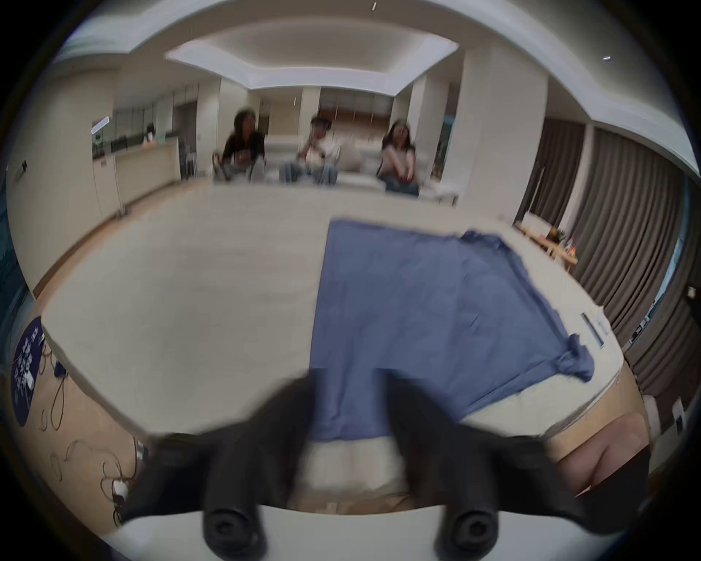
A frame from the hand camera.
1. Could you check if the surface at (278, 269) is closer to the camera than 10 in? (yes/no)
no
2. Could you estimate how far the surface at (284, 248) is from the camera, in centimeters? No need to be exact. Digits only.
42
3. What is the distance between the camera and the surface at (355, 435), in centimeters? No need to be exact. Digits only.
18
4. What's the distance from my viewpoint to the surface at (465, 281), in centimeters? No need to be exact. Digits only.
43
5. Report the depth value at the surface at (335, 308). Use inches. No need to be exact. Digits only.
12
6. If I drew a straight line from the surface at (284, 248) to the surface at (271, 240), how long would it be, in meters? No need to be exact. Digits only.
0.05
